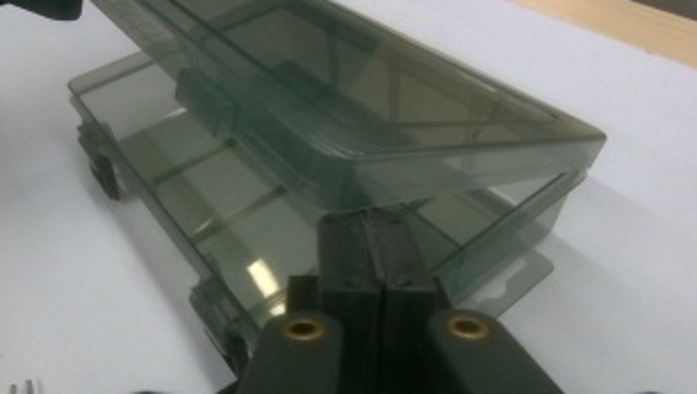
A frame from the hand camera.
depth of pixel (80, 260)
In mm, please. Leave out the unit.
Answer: 209
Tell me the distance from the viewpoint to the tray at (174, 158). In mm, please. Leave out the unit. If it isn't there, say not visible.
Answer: 253
